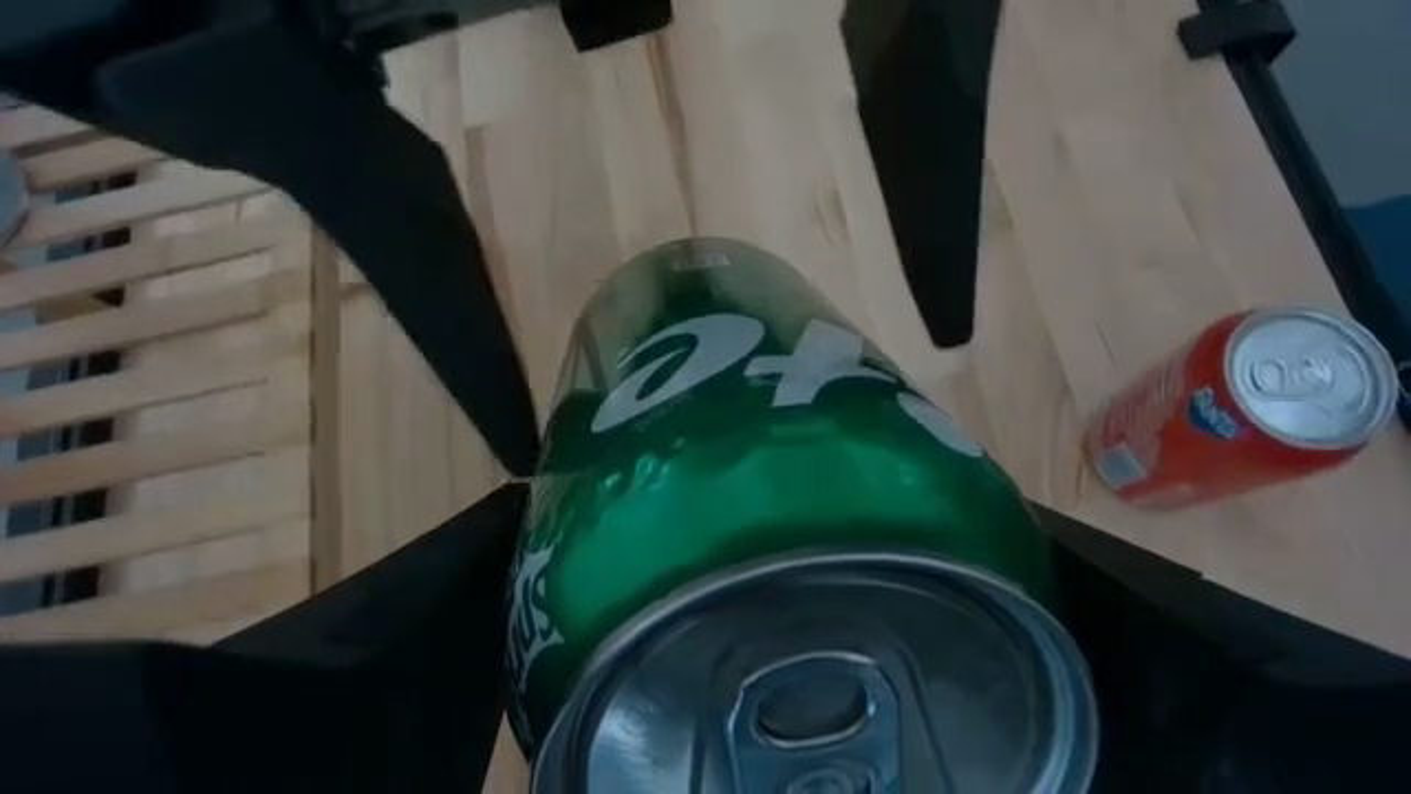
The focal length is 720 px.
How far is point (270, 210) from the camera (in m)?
0.275
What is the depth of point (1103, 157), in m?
0.420
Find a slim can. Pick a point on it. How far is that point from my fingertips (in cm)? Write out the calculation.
Where the fingertips would meet: pixel (776, 529), depth ≈ 11.0 cm
Slim can: pixel (1266, 400), depth ≈ 25.1 cm
Forward = object depth - fingertip depth = 25.1 - 11.0 = 14.1 cm
Right of the fingertips ≈ 18.7 cm
Down from the fingertips ≈ -2.1 cm
Straight-line distance = sqrt(forward^2 + right^2 + down^2) = sqrt(14.1^2 + 18.7^2 + (-2.1)^2) = 23.5 cm
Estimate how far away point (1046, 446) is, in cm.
37.5
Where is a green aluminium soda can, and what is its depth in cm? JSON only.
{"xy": [785, 636], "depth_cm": 6.2}
